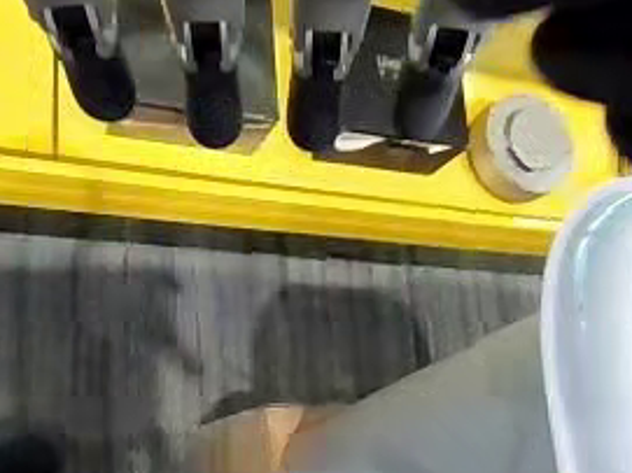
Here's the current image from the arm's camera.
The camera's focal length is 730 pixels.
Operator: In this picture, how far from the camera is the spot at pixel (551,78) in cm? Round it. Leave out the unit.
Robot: 8
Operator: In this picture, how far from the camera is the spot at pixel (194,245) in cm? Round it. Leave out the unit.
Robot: 68
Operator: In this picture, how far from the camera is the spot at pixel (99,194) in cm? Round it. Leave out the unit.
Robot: 47
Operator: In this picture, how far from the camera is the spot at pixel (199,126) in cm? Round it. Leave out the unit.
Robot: 19
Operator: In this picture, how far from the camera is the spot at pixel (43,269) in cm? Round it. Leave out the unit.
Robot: 61
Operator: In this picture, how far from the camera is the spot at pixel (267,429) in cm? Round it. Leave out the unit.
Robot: 51
